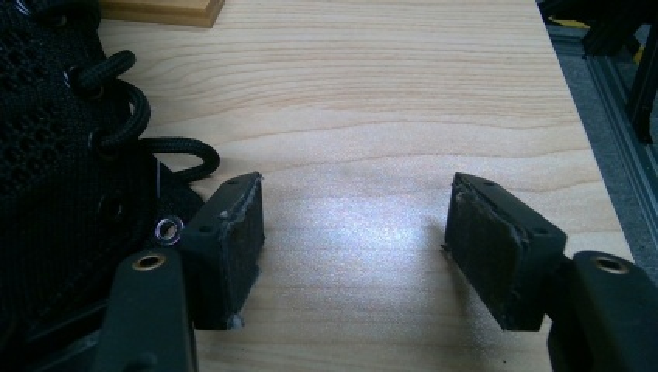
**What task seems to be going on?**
Unclear; the gripper is open and empty

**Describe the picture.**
An open black two-fingered gripper is over a light wood-grain tabletop, with a black mesh item with cord loops and metal eyelets on the left.

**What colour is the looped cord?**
Black

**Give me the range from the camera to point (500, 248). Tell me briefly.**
Its depth is about 0.069 metres.

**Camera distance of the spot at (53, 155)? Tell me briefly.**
0.077 metres from the camera.

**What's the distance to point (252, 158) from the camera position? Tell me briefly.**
The depth is 0.123 metres.

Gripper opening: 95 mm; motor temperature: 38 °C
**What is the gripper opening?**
The gripper opening is 95 mm.

